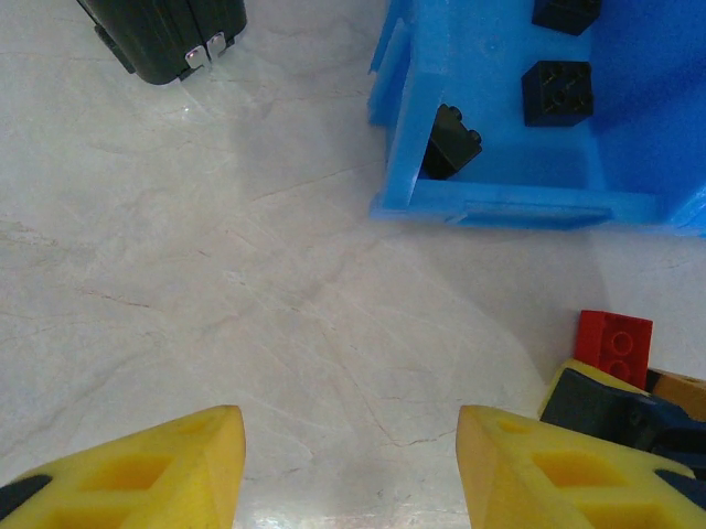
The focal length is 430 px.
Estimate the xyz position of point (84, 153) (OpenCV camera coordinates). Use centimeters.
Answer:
(-14.2, -6.1, 23.2)

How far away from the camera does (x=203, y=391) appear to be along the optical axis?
0.764 ft

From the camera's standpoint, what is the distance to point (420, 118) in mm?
154

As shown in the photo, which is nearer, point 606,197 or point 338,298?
point 606,197

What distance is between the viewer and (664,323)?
26.7 centimetres

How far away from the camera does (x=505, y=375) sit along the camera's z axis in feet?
0.831

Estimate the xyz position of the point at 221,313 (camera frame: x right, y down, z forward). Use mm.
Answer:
(-68, 26, 236)

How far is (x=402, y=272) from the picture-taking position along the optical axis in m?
0.249

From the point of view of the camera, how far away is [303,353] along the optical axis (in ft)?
0.789

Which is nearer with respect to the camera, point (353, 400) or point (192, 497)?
point (192, 497)

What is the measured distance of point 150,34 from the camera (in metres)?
0.182

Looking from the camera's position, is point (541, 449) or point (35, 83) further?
point (35, 83)

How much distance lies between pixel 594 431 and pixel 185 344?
203 mm

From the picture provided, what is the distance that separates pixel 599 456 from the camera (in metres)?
0.068

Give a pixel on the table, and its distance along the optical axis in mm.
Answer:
(199, 287), 236 mm

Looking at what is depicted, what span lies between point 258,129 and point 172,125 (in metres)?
0.047

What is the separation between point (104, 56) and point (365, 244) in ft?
0.583

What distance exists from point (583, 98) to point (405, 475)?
0.775 ft
